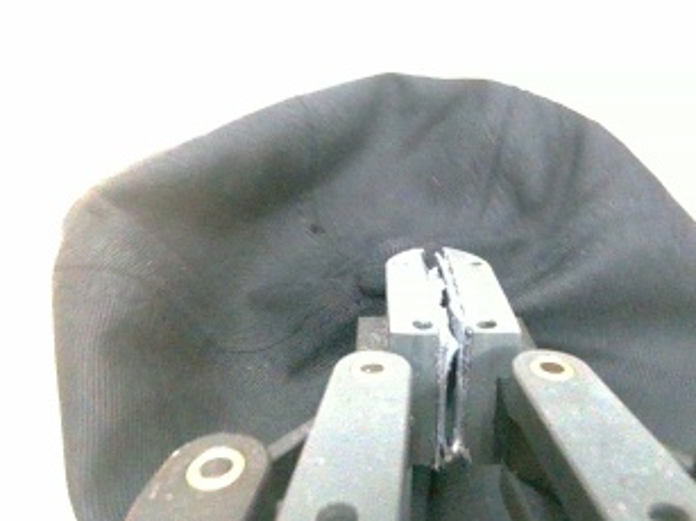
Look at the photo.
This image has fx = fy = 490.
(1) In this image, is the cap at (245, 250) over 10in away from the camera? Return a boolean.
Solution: false
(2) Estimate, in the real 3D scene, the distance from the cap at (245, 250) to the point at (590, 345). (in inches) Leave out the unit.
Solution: 4.6
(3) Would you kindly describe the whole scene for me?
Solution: A dark grey piece of fabric with a rounded outline and soft creases lies against a bright, nearly white background. A grey metal gripper reaches in from the bottom of the view, with its two jaws close together over the fabric.
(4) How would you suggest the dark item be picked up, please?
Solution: Pinch a fold of the fabric gently
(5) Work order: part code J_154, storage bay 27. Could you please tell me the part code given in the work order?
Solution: J_154
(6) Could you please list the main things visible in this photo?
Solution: A dark fabric item and a metal gripper
